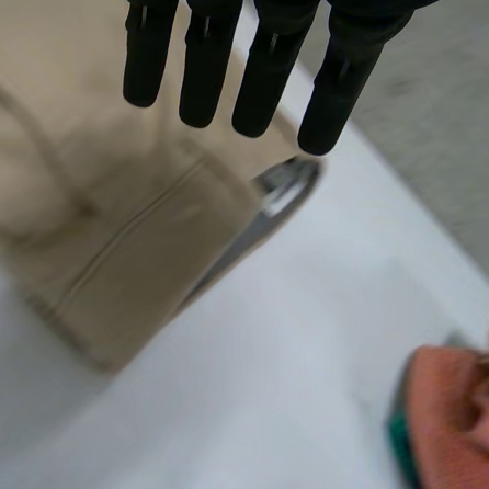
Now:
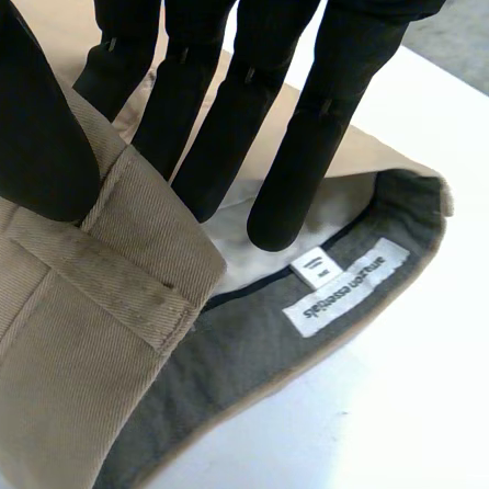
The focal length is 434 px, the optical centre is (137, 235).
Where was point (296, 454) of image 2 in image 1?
out of view
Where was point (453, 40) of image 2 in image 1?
[390, 128]
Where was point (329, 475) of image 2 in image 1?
out of view
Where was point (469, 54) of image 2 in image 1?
[401, 146]
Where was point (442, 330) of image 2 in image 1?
[272, 449]
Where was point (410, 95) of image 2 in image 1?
[335, 176]
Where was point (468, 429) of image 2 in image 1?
out of view
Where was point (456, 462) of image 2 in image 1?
out of view
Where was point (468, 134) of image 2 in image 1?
[375, 228]
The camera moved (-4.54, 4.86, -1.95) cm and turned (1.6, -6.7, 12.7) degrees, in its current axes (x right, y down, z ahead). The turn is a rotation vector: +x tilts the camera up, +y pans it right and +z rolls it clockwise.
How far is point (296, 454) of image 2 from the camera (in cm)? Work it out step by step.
Same point in image 1: out of view, so can't triangulate
Depth by eye ≈ 18.1 cm
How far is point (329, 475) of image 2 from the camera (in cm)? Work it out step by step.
Same point in image 1: out of view, so can't triangulate
Depth by eye ≈ 18.0 cm
